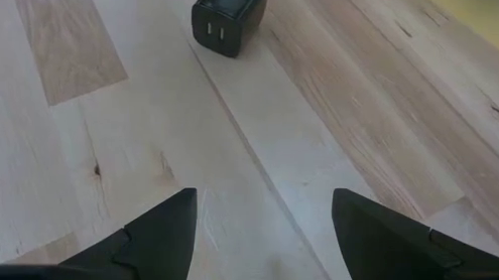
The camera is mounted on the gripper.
<question>Is the fingertip distance to the black power adapter at (228, 10) shorter than 210 mm? Return a boolean.</question>
<answer>true</answer>
